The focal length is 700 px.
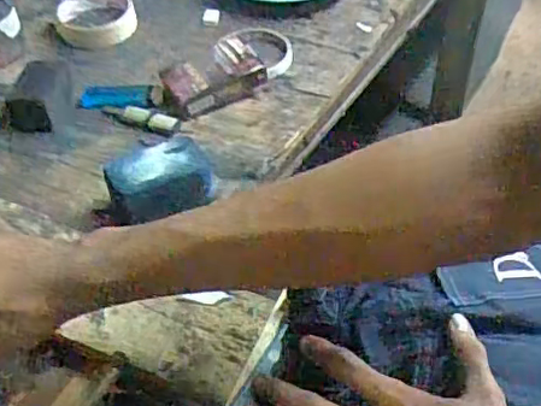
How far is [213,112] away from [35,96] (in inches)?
7.21

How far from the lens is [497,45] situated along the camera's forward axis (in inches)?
92.37

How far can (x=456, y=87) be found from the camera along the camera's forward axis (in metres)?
2.373

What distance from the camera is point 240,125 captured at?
702mm

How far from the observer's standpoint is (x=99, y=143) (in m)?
0.701

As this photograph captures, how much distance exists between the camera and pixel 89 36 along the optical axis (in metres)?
0.805

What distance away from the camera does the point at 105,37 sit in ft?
2.632

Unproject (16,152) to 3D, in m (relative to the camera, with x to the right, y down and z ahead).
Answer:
(-0.239, -0.046, 0.698)

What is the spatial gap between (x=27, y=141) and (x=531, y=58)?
6.297 feet

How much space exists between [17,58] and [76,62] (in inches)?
2.29

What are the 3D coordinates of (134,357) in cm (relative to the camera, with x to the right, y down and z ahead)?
(-9.3, 10.8, 48.9)

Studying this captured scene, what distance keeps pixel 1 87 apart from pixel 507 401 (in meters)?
0.583

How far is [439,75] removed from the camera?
232.4 centimetres

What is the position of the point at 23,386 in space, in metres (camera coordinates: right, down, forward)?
(-0.164, 0.124, 0.475)

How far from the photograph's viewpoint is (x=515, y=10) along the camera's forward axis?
2.372m

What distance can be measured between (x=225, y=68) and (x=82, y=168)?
17.1 centimetres

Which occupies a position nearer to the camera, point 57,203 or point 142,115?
point 57,203

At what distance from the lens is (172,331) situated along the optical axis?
1.641 feet

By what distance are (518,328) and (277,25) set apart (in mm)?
473
